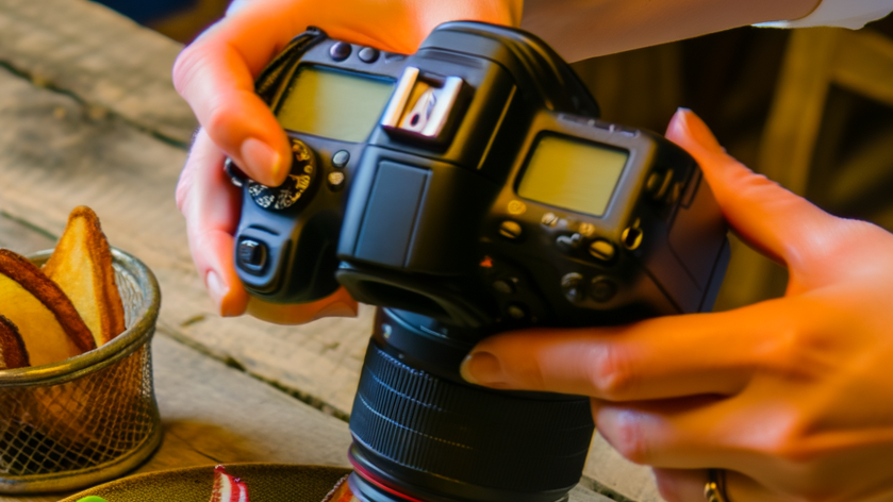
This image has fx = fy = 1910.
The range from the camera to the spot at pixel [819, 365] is 58.0 centimetres.
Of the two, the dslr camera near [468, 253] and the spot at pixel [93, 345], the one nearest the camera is the dslr camera near [468, 253].
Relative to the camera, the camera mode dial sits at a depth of 60.4 centimetres.
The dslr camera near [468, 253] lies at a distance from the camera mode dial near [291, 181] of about 6.8 centimetres.
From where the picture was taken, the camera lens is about 62.8 centimetres away.
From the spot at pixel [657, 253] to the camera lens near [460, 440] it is 9.7 centimetres.
